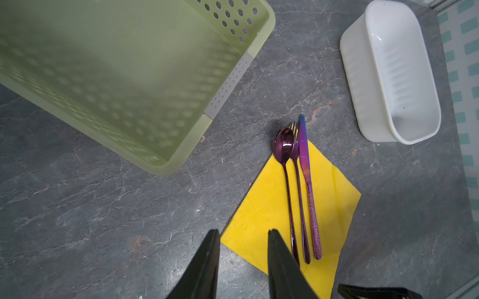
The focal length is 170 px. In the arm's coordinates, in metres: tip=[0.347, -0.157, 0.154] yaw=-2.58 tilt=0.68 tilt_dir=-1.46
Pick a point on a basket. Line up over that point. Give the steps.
Basket: pixel (135, 70)
Spot straight below the gripper: (205, 198)
Error right in the picture ~ -0.093 m
Error up in the picture ~ 0.154 m
Picture right, in the arm's axes = (cos(yaw), sin(yaw)) = (cos(-2.58), sin(-2.58)) = (-0.846, -0.533)
Picture up, in the arm's axes = (-sin(yaw), cos(yaw)) = (0.533, -0.846)
Move = error right * picture right + error up * picture up = -0.093 * (-0.846, -0.533) + 0.154 * (0.533, -0.846) = (0.161, -0.081) m
New position = tip + move = (0.347, -0.157) + (0.161, -0.081) = (0.508, -0.238) m
Length of the move = sqrt(0.161**2 + (-0.081)**2) = 0.180 m
Lined up already (within 0.02 m)? 0.180 >= 0.02, so no
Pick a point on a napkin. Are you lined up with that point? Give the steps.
Napkin: pixel (262, 212)
Spot straight below the gripper: (205, 198)
Error right in the picture ~ 0.085 m
Error up in the picture ~ -0.023 m
Picture right, in the arm's axes = (cos(yaw), sin(yaw)) = (cos(-2.58), sin(-2.58)) = (-0.846, -0.533)
Picture up, in the arm's axes = (-sin(yaw), cos(yaw)) = (0.533, -0.846)
Move = error right * picture right + error up * picture up = 0.085 * (-0.846, -0.533) + (-0.023) * (0.533, -0.846) = (-0.084, -0.026) m
New position = tip + move = (0.347, -0.157) + (-0.084, -0.026) = (0.263, -0.183) m
Length of the move = sqrt((-0.084)**2 + (-0.026)**2) = 0.088 m
Lined up (within 0.02 m)? 0.088 >= 0.02, so no
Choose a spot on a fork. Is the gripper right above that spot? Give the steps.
Fork: pixel (295, 155)
Spot straight below the gripper: (205, 198)
Error right in the picture ~ 0.144 m
Error up in the picture ~ 0.060 m
Picture right, in the arm's axes = (cos(yaw), sin(yaw)) = (cos(-2.58), sin(-2.58)) = (-0.846, -0.533)
Picture up, in the arm's axes = (-sin(yaw), cos(yaw)) = (0.533, -0.846)
Move = error right * picture right + error up * picture up = 0.144 * (-0.846, -0.533) + 0.060 * (0.533, -0.846) = (-0.090, -0.128) m
New position = tip + move = (0.347, -0.157) + (-0.090, -0.128) = (0.257, -0.285) m
Length of the move = sqrt((-0.090)**2 + (-0.128)**2) = 0.156 m
Lined up (within 0.02 m)? 0.156 >= 0.02, so no
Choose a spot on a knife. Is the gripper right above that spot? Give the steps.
Knife: pixel (303, 137)
Spot straight below the gripper: (205, 198)
Error right in the picture ~ 0.163 m
Error up in the picture ~ 0.088 m
Picture right, in the arm's axes = (cos(yaw), sin(yaw)) = (cos(-2.58), sin(-2.58)) = (-0.846, -0.533)
Picture up, in the arm's axes = (-sin(yaw), cos(yaw)) = (0.533, -0.846)
Move = error right * picture right + error up * picture up = 0.163 * (-0.846, -0.533) + 0.088 * (0.533, -0.846) = (-0.091, -0.161) m
New position = tip + move = (0.347, -0.157) + (-0.091, -0.161) = (0.256, -0.318) m
Length of the move = sqrt((-0.091)**2 + (-0.161)**2) = 0.185 m
Lined up (within 0.02 m)? 0.185 >= 0.02, so no
